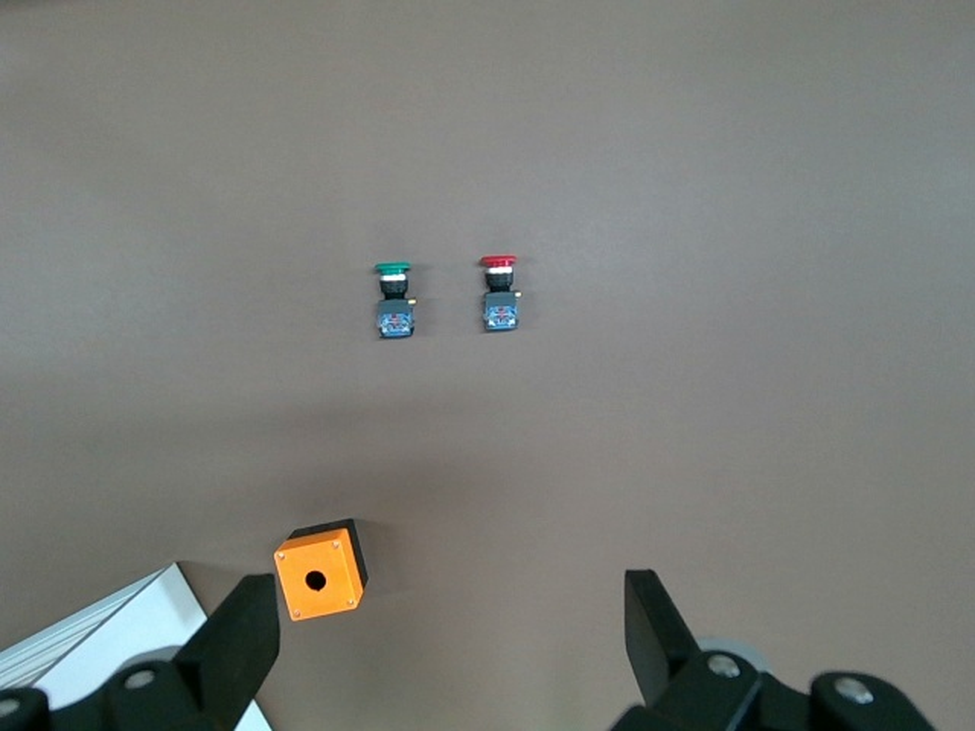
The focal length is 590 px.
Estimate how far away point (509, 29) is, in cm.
61.5
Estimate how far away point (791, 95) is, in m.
0.62
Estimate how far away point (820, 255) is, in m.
0.64
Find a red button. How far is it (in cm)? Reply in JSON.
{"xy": [498, 290], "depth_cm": 63.3}
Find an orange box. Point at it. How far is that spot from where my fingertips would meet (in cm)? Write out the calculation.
Where the fingertips would meet: at (452, 582), depth ≈ 16.4 cm
Orange box: at (320, 568), depth ≈ 62.0 cm
Ahead = object depth - fingertip depth = 62.0 - 16.4 = 45.6 cm
Right of the fingertips ≈ -16.9 cm
Down from the fingertips ≈ 15.2 cm
Straight-line distance = sqrt(ahead^2 + right^2 + down^2) = sqrt(45.6^2 + (-16.9)^2 + 15.2^2) = 51.0 cm
